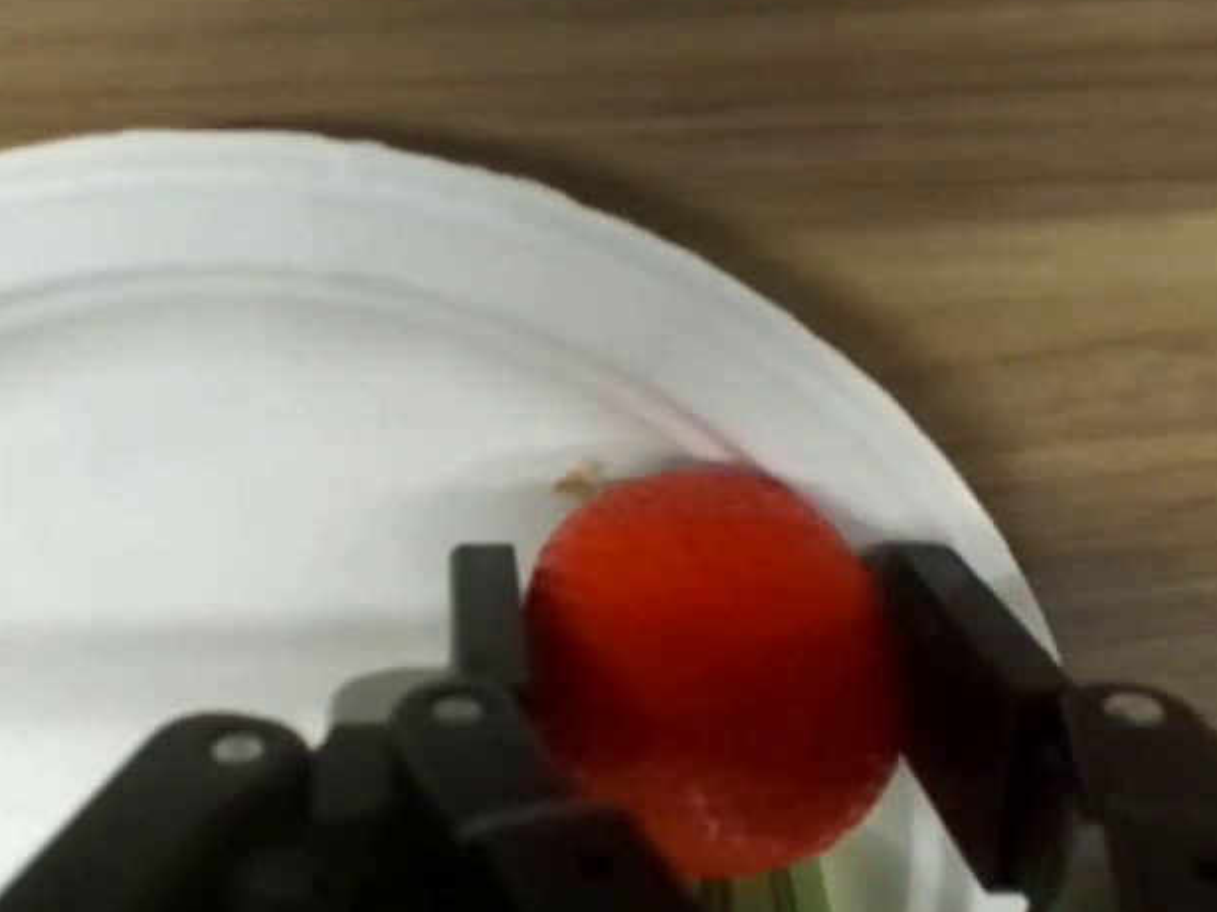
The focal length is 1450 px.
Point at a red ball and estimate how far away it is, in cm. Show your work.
Pixel: (717, 703)
Opposite edges: (667, 471), (755, 873)
Size in the image = √((755 − 667)² + (873 − 471)²) = 412 px
Physical size ≈ 4.6 cm
Depth = focal length × physical size ÷ size in the image = 1450 × 4.6 ÷ 412 = 16.2 cm
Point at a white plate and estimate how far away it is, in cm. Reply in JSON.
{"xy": [38, 465], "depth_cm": 19.9}
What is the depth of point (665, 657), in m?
0.156
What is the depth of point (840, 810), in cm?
16.0
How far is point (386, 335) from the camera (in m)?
0.178
